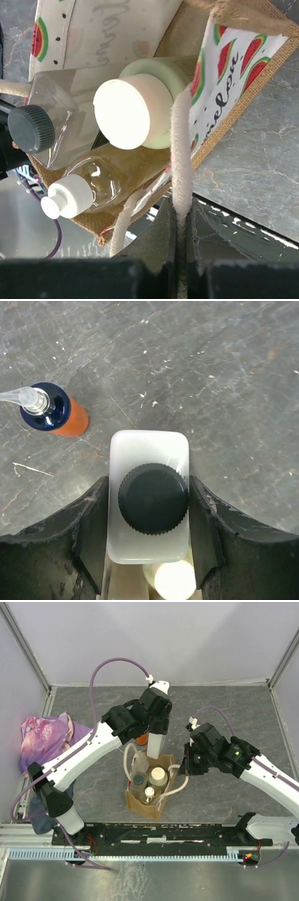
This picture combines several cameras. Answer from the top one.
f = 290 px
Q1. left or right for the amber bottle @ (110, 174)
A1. Left.

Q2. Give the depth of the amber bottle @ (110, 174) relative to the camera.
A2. 22.3 centimetres.

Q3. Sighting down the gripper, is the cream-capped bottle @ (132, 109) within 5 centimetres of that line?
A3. Yep.

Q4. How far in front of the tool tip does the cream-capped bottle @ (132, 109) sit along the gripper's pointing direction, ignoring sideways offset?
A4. 6.6 centimetres.

